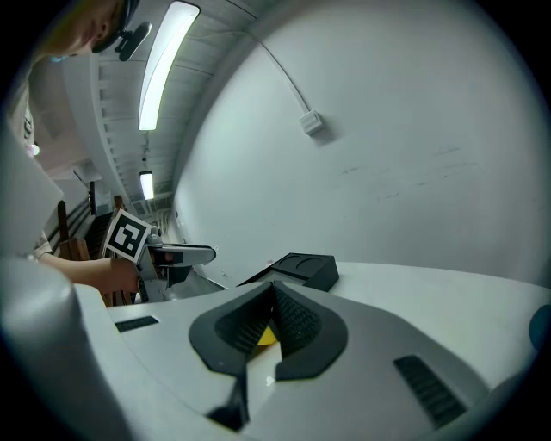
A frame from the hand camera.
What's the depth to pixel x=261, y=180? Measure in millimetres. 833 millimetres
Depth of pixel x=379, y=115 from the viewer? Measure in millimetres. 351 millimetres
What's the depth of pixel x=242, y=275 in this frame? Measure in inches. 55.6 inches
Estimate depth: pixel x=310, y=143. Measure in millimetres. 567 millimetres
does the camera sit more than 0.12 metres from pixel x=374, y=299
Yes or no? Yes
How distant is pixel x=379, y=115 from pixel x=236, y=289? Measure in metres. 0.685 metres
